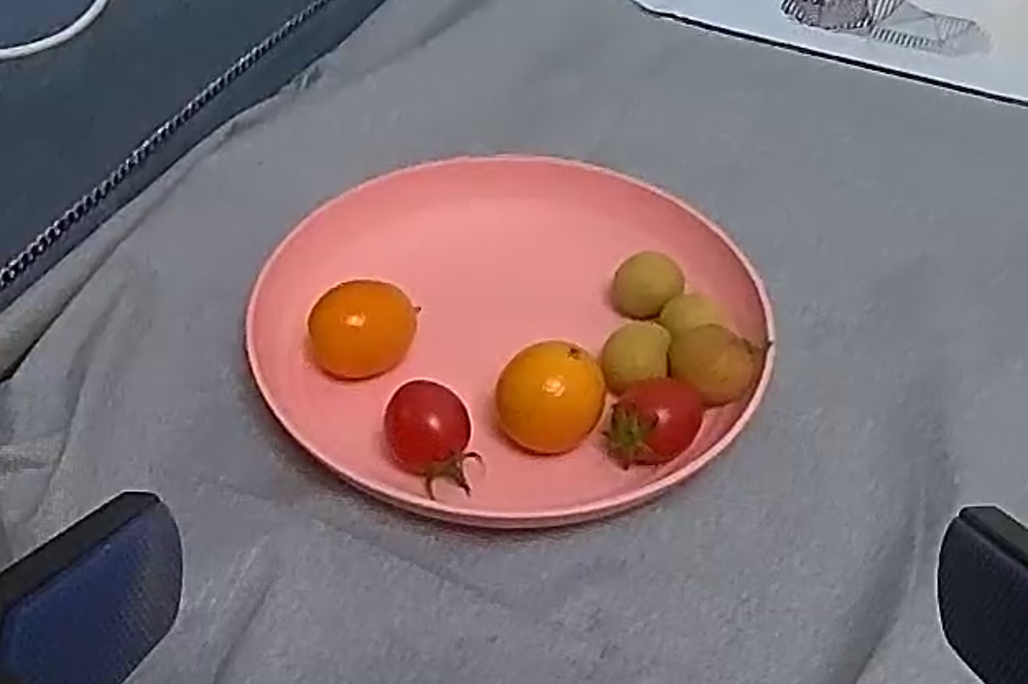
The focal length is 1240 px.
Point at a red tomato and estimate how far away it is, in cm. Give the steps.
Pixel: (652, 416)
Endpoints: (609, 445), (700, 399)
Size in the image = √((700 − 609)² + (445 − 399)²) = 102 px
Real size ≈ 3.6 cm
Distance from the camera = focal length × real size ÷ size in the image = 1240 × 3.6 ÷ 102 = 43.8 cm
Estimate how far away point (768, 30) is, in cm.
69.0
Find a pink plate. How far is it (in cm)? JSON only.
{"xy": [505, 245], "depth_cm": 52.1}
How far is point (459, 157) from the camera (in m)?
0.576
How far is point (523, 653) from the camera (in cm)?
37.3
